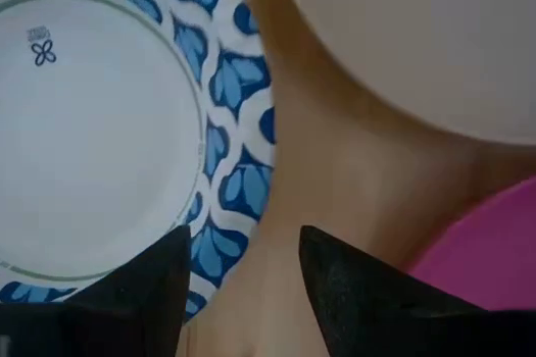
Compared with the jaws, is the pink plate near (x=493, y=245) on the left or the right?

Right.

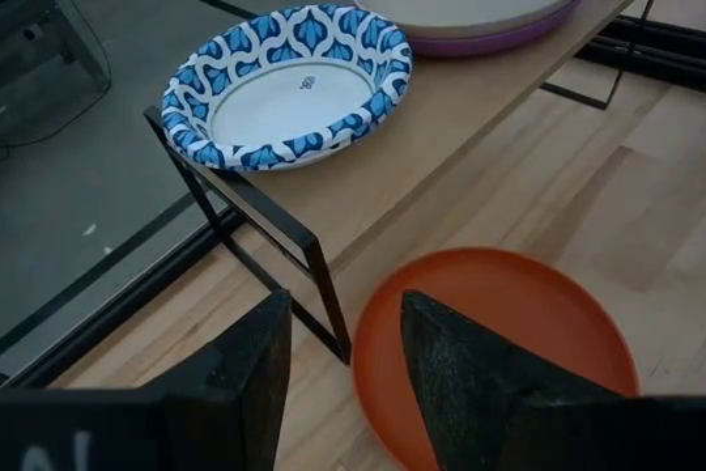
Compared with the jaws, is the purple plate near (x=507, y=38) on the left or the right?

Right.

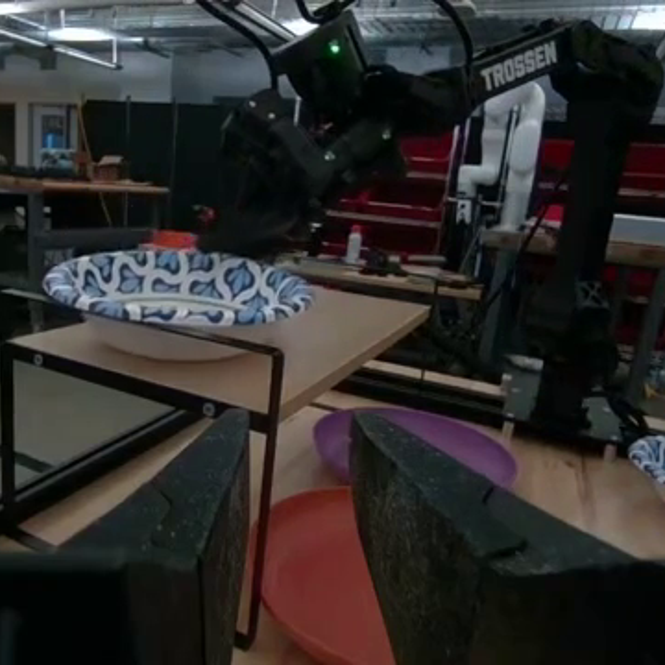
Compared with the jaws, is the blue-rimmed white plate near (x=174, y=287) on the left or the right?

Left.

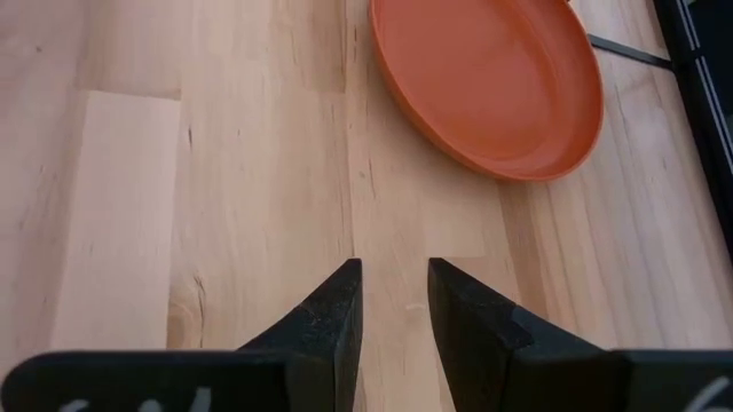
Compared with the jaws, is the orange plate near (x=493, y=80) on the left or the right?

Right.

